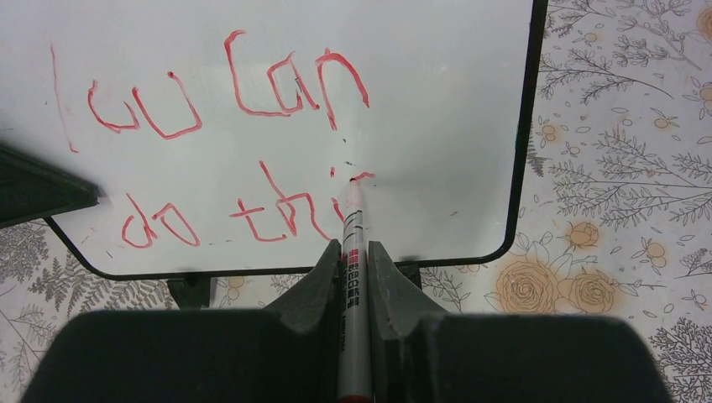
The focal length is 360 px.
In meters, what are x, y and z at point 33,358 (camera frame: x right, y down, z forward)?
(-0.263, 0.123, 0.290)

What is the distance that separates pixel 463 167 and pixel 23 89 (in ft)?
0.737

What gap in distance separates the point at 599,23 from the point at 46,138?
0.400 meters

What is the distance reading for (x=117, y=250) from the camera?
250 mm

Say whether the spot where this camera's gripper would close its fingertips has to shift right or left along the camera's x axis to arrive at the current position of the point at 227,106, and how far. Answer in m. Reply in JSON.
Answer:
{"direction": "left", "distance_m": 0.063}

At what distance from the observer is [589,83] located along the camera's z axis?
0.930ft

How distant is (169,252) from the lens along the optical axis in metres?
0.247

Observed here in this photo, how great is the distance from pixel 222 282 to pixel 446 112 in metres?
0.213

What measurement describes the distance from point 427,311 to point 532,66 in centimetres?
12.5

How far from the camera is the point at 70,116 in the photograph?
0.613 feet

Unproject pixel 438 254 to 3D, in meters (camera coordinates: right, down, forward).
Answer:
(0.050, 0.031, 0.228)

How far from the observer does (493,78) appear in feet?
0.518

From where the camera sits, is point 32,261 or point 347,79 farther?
point 32,261

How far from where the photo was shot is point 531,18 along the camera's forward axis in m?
0.142

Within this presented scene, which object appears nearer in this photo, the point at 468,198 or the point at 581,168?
the point at 468,198

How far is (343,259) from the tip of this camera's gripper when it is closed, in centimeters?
1.9

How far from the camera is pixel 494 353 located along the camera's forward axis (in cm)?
3.2

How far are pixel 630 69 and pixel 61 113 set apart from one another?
1.260 feet

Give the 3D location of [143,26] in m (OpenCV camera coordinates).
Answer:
(-0.094, -0.078, 0.156)

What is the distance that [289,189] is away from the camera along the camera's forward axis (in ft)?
0.673

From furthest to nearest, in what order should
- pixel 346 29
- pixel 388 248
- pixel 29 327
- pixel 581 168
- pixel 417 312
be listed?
pixel 29 327 > pixel 581 168 > pixel 388 248 > pixel 346 29 > pixel 417 312

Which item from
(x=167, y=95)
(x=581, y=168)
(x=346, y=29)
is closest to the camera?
(x=346, y=29)

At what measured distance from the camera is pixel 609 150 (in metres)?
0.265

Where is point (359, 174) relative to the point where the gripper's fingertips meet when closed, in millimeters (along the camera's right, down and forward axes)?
(1, -35, 45)

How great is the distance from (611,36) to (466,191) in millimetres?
219

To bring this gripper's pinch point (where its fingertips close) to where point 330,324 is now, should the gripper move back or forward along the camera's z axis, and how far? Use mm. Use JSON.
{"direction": "back", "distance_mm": 70}

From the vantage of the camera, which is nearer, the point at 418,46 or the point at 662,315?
the point at 418,46
